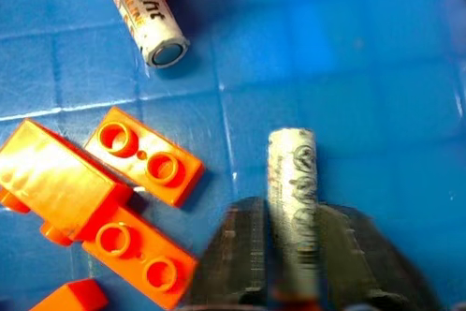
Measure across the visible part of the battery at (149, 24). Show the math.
Actual span ≈ 1.4 cm
Endpoints: (131, 35), (170, 13)
Apparent span = √((170 − 131)² + (35 − 13)²) = 45 px
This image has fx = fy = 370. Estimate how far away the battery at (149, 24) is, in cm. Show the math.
Distance = focal length × actual span / apparent span = 370 × 1.4 / 45 = 11.5 cm
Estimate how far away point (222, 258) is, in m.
0.08
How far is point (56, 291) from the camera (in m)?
0.10
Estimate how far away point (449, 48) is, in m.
0.12
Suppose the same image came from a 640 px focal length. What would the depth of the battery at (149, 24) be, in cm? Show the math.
Distance = focal length × actual span / apparent span = 640 × 1.4 / 45 = 19.9 cm
